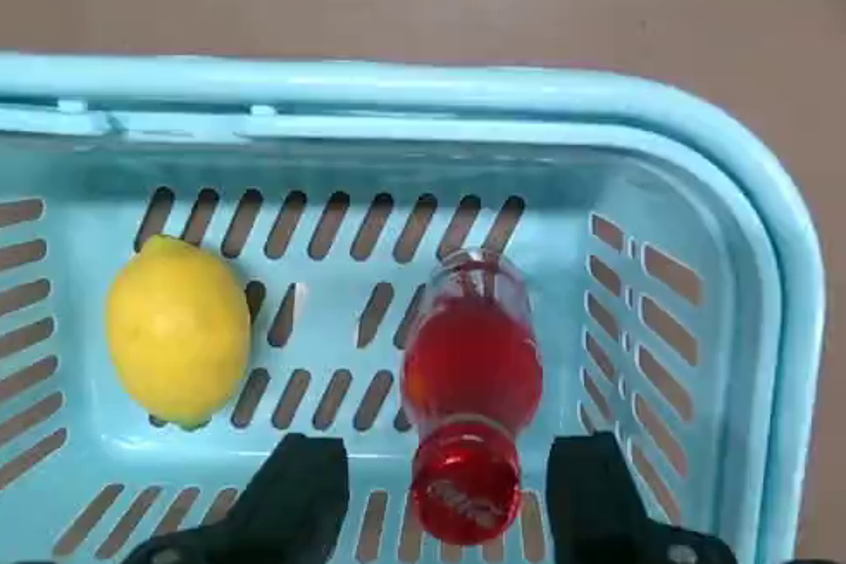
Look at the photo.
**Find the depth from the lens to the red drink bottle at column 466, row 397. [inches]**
About 8.0in.

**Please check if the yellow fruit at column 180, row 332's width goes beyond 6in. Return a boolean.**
False

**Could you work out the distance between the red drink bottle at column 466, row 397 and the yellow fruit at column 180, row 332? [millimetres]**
About 152mm.

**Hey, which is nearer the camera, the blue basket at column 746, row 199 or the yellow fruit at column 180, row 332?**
The blue basket.

